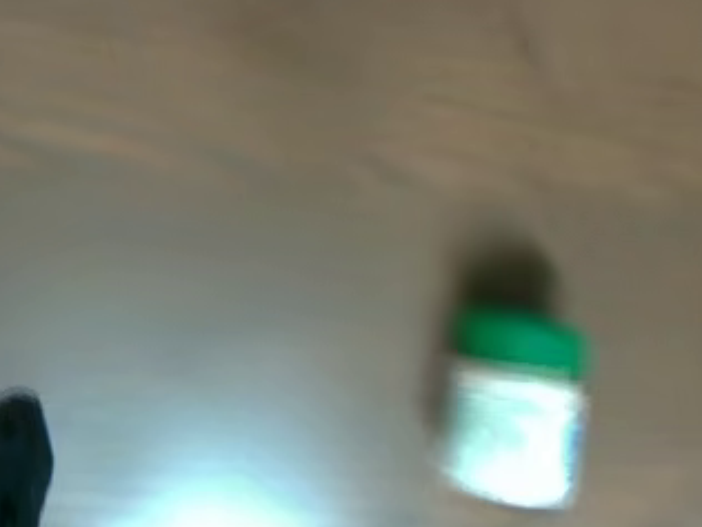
> I'm curious how wide the green lid at (512, 336) is. Report lengths in meters.
0.029 meters
> wondering how long the green lid at (512, 336) is
Report lengths in meters.
0.066 meters
